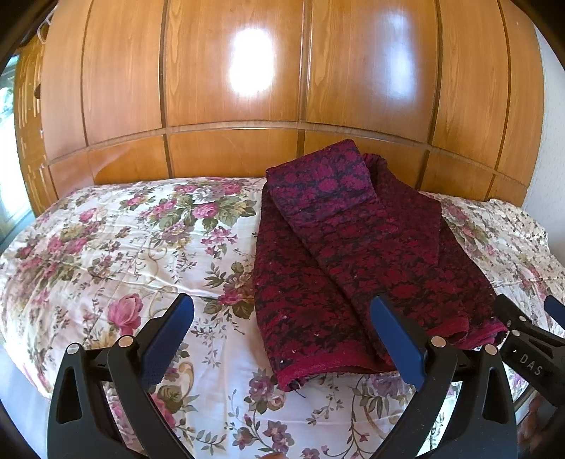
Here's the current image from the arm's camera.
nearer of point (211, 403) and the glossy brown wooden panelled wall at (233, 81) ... point (211, 403)
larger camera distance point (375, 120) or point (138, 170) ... point (138, 170)
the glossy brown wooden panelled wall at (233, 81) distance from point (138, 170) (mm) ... 414
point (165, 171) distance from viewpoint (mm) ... 586
